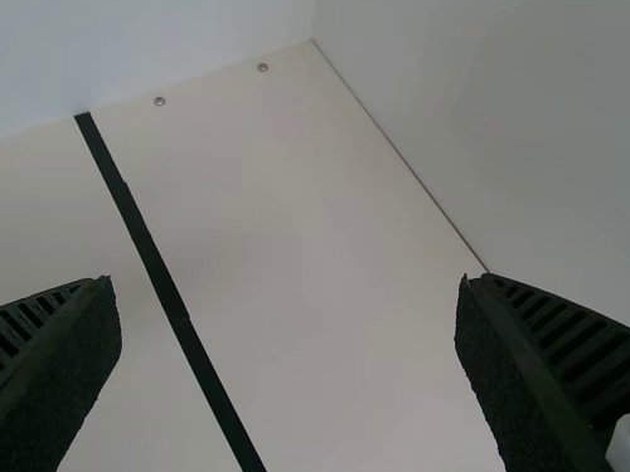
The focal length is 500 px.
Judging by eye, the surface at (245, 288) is 20 inches from the camera.
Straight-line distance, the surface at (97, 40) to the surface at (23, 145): 6 inches.
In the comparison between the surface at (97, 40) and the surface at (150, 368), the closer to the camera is the surface at (150, 368).
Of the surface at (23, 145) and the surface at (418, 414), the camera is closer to the surface at (418, 414).
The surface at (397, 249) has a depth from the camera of 21 inches.
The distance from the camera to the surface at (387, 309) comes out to 20 inches.
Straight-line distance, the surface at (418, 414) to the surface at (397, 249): 7 inches.
